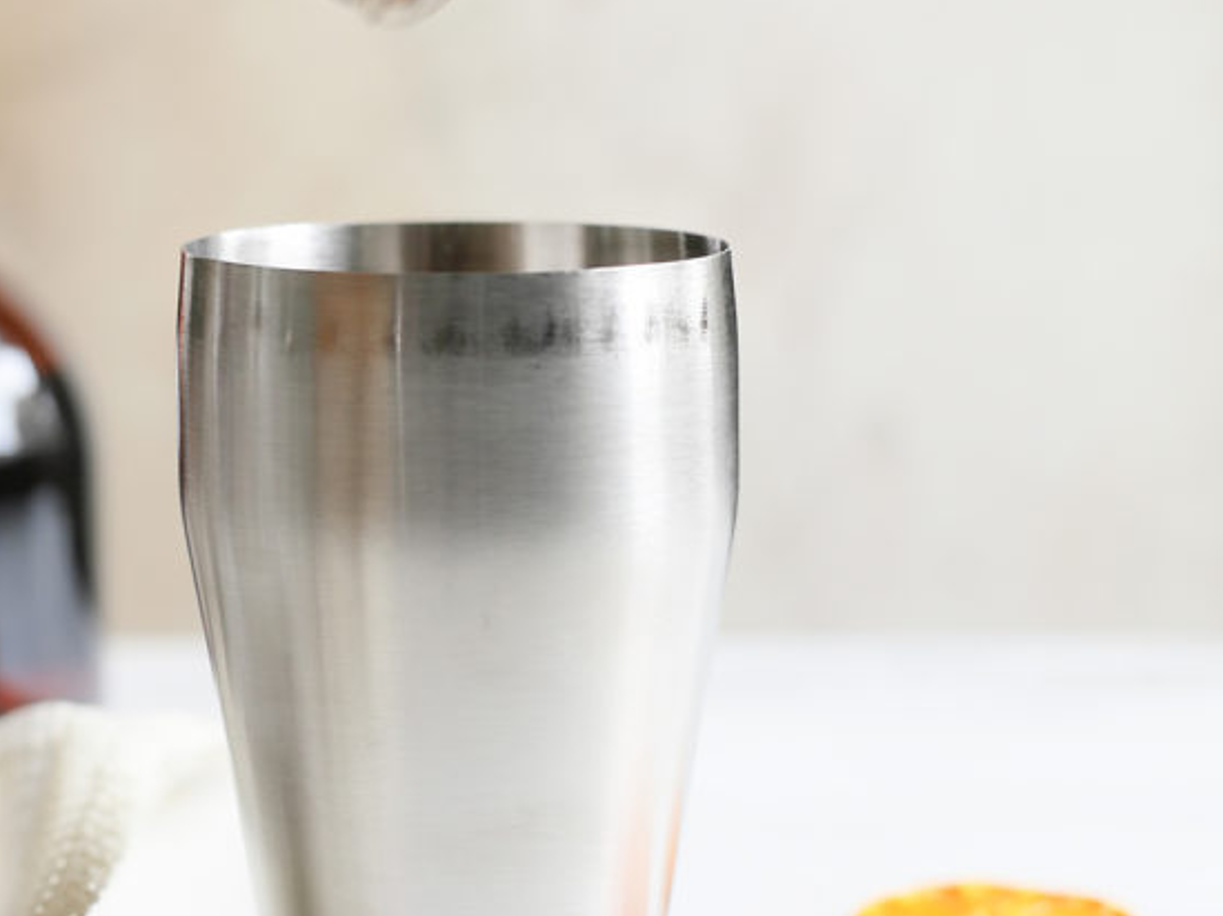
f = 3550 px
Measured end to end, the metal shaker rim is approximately 8.9 cm.
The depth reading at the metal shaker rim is 58.8 cm.
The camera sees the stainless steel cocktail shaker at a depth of 51.0 cm.
